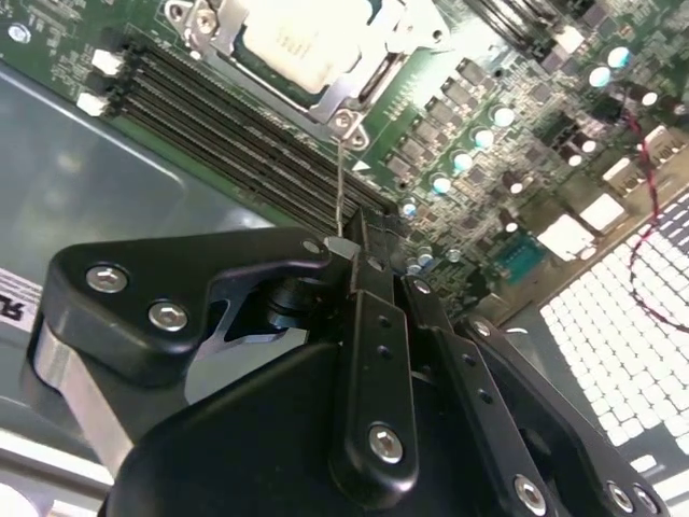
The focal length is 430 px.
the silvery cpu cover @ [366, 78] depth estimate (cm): 18.3
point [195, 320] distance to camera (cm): 7.2
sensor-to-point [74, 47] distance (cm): 18.4
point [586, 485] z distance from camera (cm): 7.9
